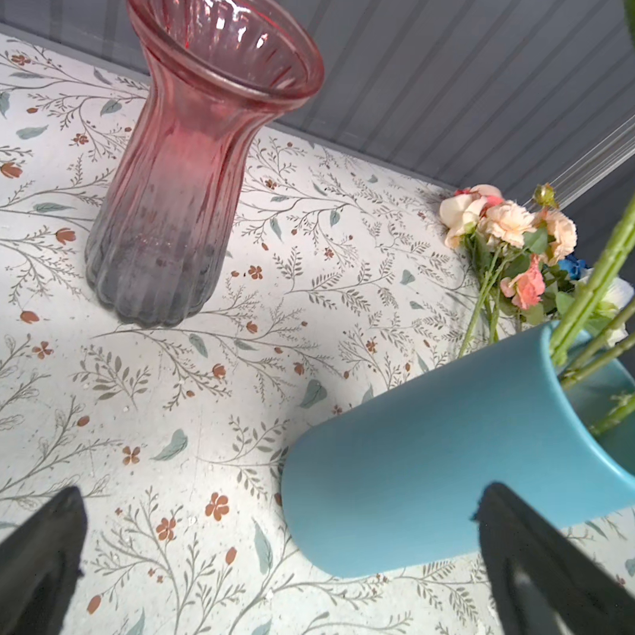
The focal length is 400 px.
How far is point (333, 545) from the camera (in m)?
0.247
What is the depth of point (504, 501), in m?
0.086
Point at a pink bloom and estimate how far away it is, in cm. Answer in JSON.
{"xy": [525, 287], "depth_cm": 53.5}
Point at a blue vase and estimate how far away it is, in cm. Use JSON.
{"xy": [386, 475], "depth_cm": 20.8}
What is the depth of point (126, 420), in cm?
27.8
